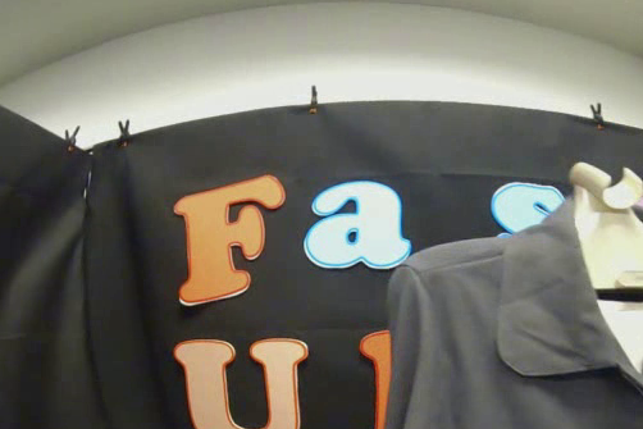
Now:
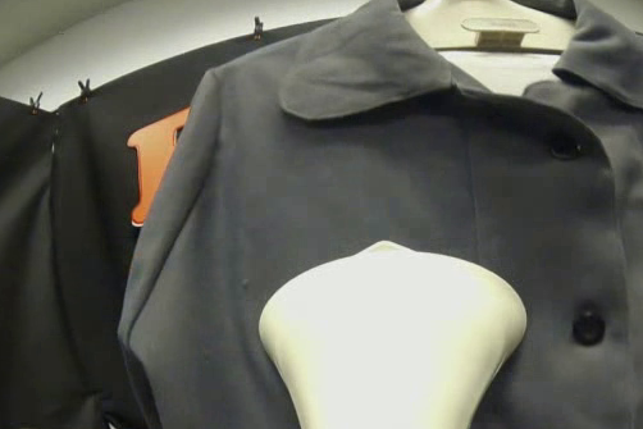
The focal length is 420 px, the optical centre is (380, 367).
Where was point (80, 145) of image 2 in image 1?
[116, 195]
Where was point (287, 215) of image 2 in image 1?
out of view
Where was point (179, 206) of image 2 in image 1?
[428, 426]
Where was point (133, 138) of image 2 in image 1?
[181, 205]
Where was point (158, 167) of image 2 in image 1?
[206, 243]
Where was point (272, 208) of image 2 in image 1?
out of view
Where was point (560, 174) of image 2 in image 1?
out of view
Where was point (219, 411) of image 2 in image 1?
out of view
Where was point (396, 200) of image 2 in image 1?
out of view
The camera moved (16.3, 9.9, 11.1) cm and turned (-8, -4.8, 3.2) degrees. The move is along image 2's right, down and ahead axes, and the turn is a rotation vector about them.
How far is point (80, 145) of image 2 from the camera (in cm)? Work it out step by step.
In image 1: (116, 195)
Lens distortion: too large to triangulate
Estimated depth ≈ 80.0 cm
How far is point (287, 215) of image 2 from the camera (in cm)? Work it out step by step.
In image 1: out of view, so can't triangulate
Estimated depth ≈ 18.3 cm
